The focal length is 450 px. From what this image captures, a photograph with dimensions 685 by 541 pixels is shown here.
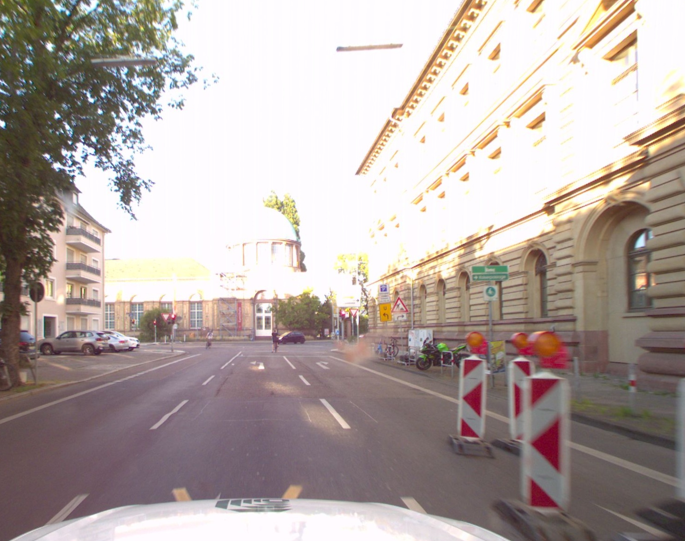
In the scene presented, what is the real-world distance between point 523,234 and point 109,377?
55.2 ft

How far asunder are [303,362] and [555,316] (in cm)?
1152

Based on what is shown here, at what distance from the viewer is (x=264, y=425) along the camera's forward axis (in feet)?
22.9

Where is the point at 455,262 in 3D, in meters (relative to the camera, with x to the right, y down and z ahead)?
(5.54, -0.29, 25.76)

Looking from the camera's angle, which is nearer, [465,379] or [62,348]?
[465,379]

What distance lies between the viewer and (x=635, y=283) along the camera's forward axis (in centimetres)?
1505

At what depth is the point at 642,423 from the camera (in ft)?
26.5

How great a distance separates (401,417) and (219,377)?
27.6 ft

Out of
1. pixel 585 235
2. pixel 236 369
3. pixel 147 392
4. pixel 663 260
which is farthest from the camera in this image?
pixel 236 369

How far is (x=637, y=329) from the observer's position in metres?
14.6

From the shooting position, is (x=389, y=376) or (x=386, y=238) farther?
(x=386, y=238)

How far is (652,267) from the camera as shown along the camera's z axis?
471 inches

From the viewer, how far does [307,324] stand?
71.5 m

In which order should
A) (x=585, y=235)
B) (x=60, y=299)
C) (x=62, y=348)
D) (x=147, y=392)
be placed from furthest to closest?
(x=60, y=299) > (x=62, y=348) > (x=585, y=235) > (x=147, y=392)

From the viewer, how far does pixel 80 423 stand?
274 inches

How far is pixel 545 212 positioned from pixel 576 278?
3170mm

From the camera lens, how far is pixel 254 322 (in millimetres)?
69889

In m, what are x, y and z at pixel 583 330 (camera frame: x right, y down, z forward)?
(7.10, 1.94, 15.65)

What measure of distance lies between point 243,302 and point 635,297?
198 feet

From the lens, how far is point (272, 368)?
18813mm

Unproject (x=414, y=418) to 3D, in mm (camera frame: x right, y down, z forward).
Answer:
(1209, 2611, 8254)

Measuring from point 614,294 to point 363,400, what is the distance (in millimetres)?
9431

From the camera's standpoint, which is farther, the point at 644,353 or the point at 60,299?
the point at 60,299
